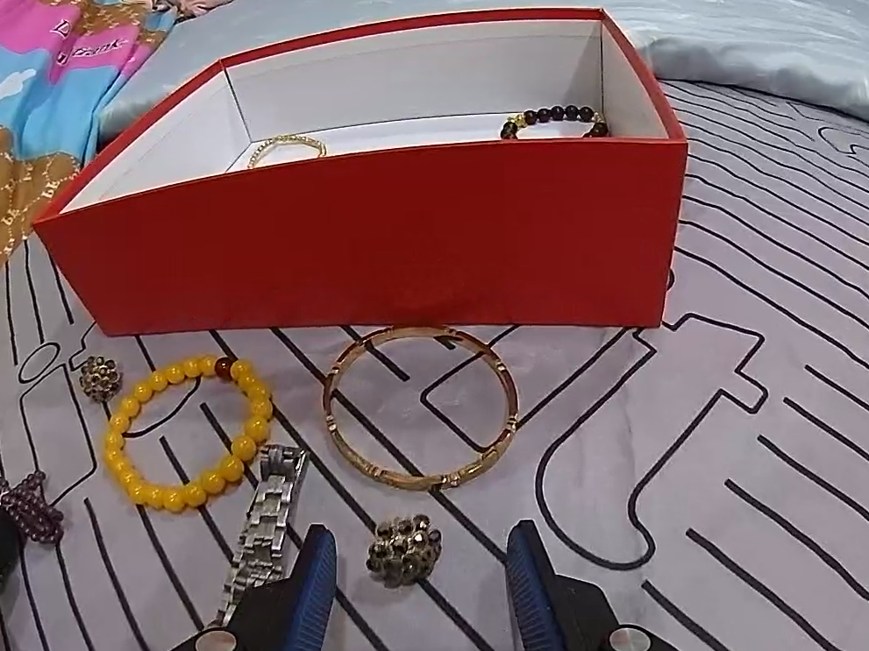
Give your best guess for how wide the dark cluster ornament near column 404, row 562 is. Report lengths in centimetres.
1.8 cm
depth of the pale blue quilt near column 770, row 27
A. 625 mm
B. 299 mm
B.
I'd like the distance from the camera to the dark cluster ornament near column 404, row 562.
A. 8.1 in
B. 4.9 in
B.
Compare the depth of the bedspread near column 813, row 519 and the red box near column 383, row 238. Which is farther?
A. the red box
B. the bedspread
A.
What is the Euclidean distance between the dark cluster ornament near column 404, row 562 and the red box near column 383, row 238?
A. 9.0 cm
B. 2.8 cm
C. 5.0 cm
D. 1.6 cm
A.
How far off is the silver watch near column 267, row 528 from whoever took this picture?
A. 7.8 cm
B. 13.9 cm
B.
